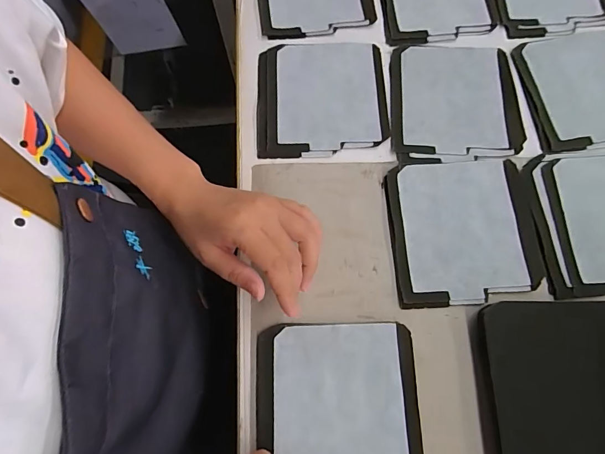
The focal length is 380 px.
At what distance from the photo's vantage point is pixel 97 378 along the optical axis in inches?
8.31

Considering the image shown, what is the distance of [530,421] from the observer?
31.0cm

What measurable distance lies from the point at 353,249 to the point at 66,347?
0.242 meters

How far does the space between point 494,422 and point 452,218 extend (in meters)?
0.178

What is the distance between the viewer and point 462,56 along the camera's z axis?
16.81 inches

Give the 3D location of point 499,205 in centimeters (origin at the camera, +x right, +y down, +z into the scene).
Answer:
(19.1, -2.1, 37.1)

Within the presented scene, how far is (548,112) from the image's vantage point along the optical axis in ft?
1.320

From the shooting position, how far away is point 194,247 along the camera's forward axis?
12.27 inches

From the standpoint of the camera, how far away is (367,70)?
428mm

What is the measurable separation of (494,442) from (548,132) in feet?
0.992

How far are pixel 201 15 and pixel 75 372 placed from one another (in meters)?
0.733

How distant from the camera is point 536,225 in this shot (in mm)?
370

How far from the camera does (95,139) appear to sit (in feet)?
1.084

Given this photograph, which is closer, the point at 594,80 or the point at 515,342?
the point at 515,342

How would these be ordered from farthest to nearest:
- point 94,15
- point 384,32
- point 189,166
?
point 94,15, point 384,32, point 189,166

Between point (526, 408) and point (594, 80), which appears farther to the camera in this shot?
point (594, 80)

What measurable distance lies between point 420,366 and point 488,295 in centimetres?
8.9

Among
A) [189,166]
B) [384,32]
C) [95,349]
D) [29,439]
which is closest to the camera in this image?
[29,439]

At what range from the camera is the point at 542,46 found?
429 mm

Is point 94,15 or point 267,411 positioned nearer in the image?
point 267,411

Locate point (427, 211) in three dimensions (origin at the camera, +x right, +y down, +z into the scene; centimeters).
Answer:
(12.1, -1.5, 37.0)

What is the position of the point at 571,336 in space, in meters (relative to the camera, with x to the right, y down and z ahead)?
(0.228, 0.093, 0.324)

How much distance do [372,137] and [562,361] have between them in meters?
0.264
